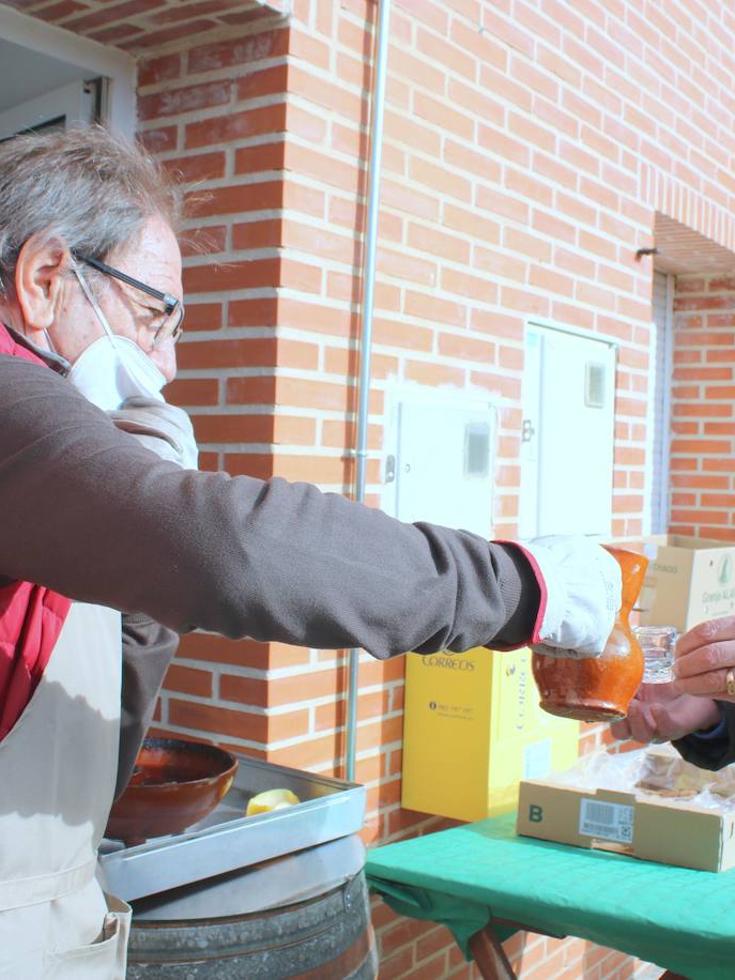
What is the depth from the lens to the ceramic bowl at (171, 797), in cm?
202.1
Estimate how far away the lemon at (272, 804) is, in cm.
225.2
